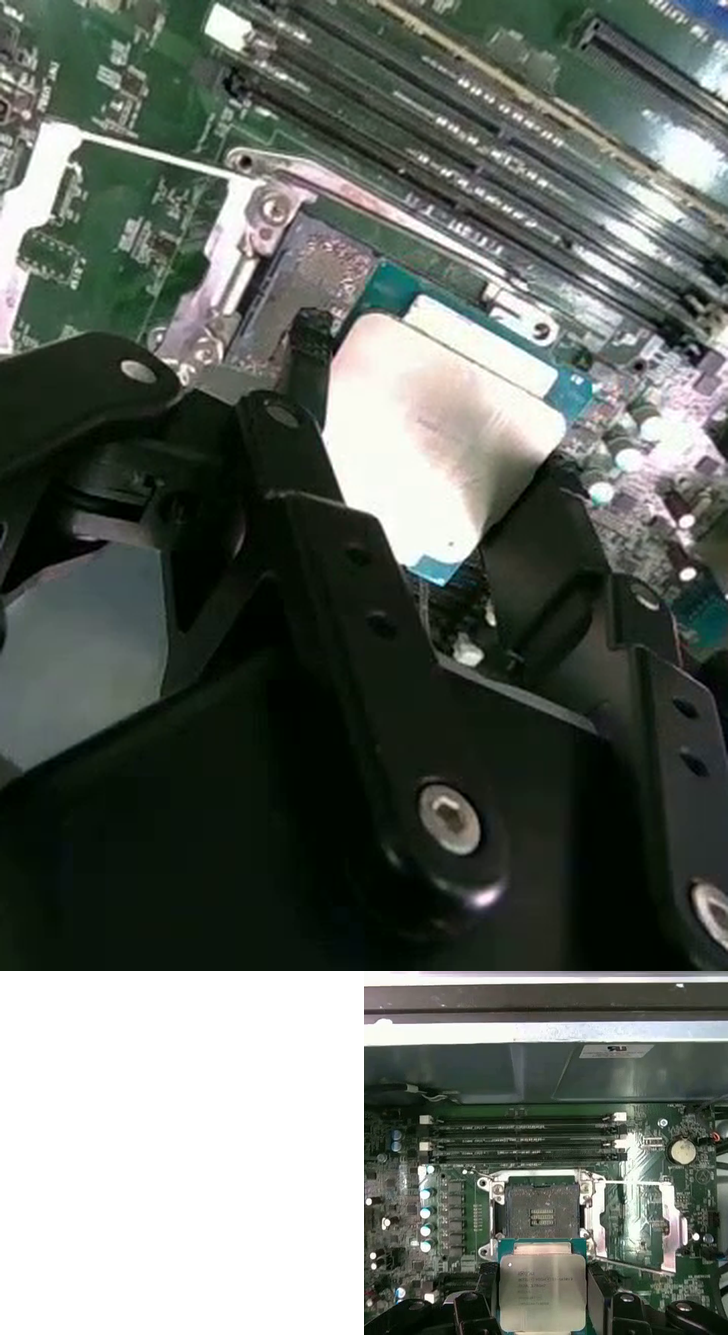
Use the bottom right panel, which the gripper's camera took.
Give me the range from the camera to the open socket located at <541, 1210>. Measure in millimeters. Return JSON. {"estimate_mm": 239}
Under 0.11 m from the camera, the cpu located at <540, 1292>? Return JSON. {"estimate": false}
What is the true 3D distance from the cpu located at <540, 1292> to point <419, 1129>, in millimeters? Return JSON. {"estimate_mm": 148}
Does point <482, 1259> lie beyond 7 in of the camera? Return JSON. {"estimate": true}
